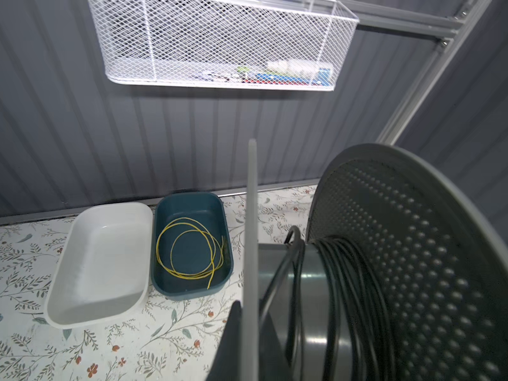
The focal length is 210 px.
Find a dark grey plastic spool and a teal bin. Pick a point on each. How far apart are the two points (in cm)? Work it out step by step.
Dark grey plastic spool: at (451, 242), depth ≈ 6.7 cm
Teal bin: at (197, 205), depth ≈ 59.0 cm
Offset in the image plane ≈ 20.3 cm
Depth offset = 59.0 − 6.7 = 52.3 cm
Total distance = √(offset in the image plane² + depth offset²) = √(20.3² + 52.3²) = 56.1 cm
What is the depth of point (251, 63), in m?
0.35
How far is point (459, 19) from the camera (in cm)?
51.0
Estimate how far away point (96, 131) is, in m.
0.47
